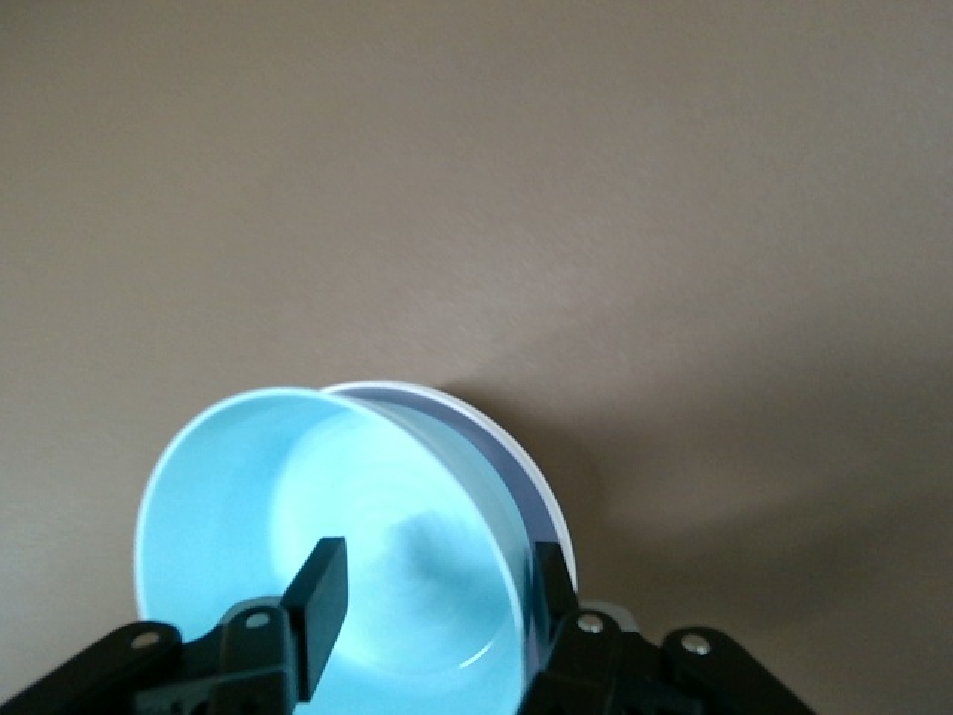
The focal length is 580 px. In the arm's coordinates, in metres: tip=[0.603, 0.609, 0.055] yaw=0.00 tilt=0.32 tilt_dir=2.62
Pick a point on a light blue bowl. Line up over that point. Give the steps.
Light blue bowl: at (392, 468)
Spot straight below the gripper: (463, 549)
Error right in the image ~ -0.023 m
Error up in the image ~ 0.026 m
Image right, in the arm's axes = (cos(yaw), sin(yaw)) = (cos(0.00), sin(0.00)) = (1.000, 0.000)
Image up, in the arm's axes = (-sin(yaw), cos(yaw)) = (0.000, 1.000)
Move = error right * image right + error up * image up = -0.023 * (1.000, 0.000) + 0.026 * (0.000, 1.000) = (-0.023, 0.026) m
Goal = tip + move = (0.603, 0.609) + (-0.023, 0.026) = (0.580, 0.635) m
Length of the move = sqrt((-0.023)**2 + 0.026**2) = 0.035 m
Lined up before moving (within 0.02 m)? 0.035 >= 0.02, so no
